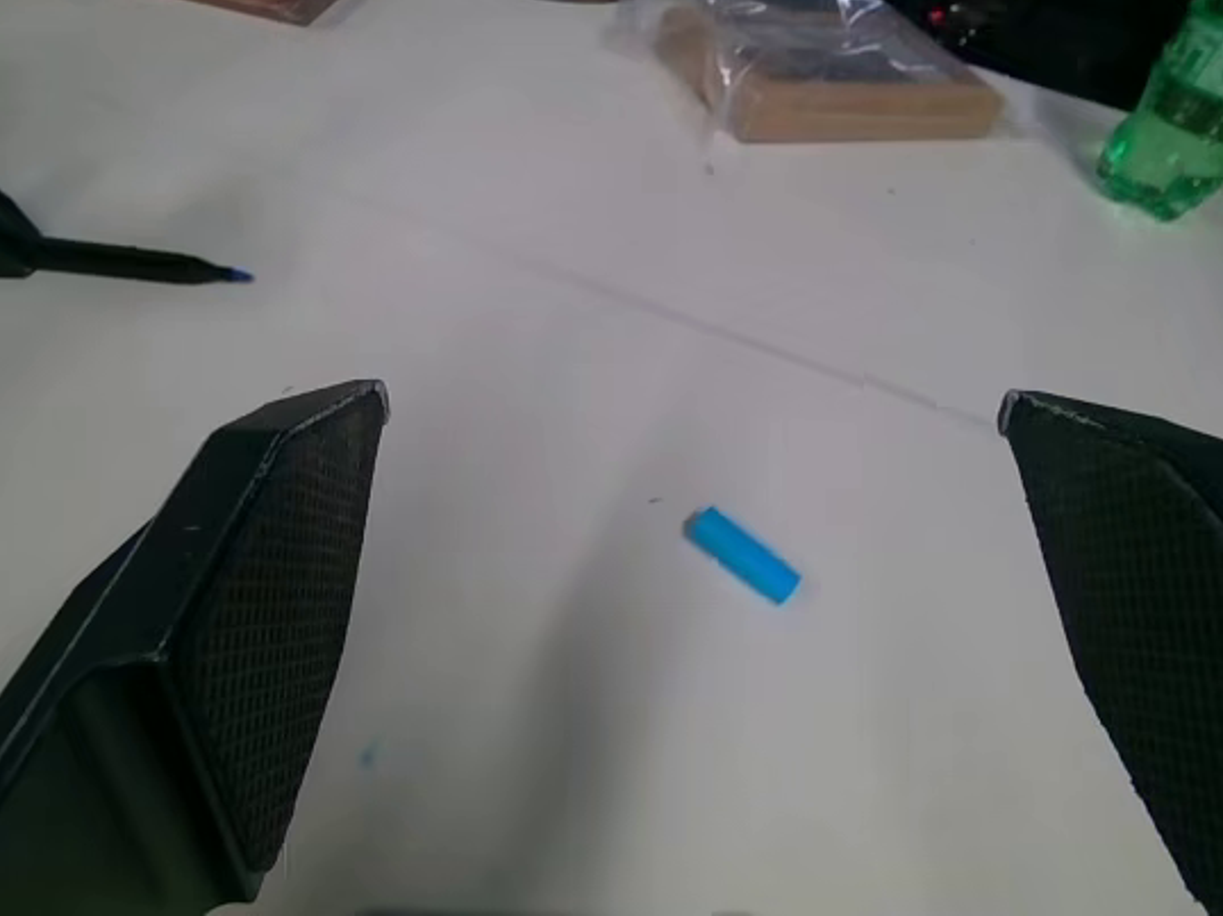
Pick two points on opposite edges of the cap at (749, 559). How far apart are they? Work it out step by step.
True span ≈ 3.5 cm
Edge pixels: (692, 515), (794, 594)
Span in the image = sqrt((794 - 692)^2 + (594 - 515)^2) = 129 px
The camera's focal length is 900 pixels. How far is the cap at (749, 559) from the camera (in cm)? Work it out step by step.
Depth = focal length * true span / span in the image = 900 * 3.5 / 129 = 24.4 cm
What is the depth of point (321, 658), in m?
0.082
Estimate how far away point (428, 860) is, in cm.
18.3
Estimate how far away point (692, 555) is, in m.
0.257
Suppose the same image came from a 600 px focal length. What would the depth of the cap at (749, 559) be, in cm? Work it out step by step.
Depth = focal length * true span / span in the image = 600 * 3.5 / 129 = 16.3 cm
